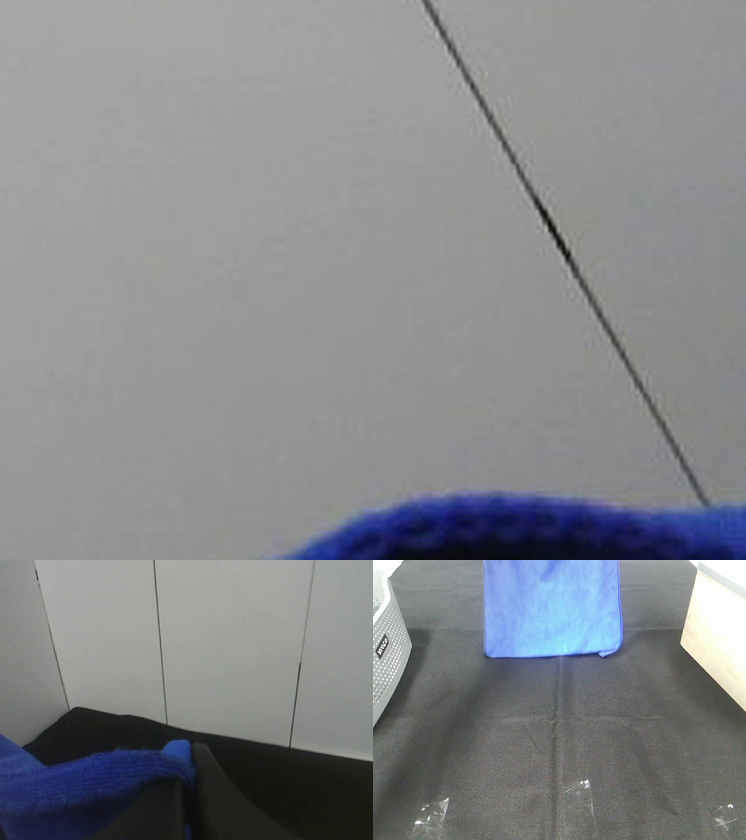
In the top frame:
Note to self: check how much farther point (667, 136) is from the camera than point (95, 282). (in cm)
12.5cm
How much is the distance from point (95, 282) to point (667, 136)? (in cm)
36.7cm
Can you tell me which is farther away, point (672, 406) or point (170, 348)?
point (672, 406)
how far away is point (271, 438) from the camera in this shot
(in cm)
82.9cm
